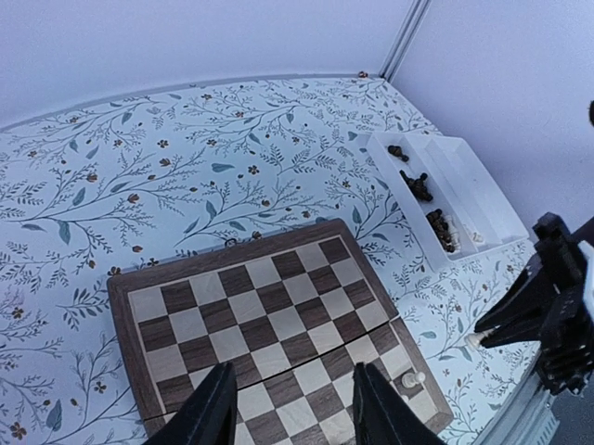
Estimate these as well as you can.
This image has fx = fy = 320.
From the end effector fingertips to the board at (290,306) it is 223 millimetres.
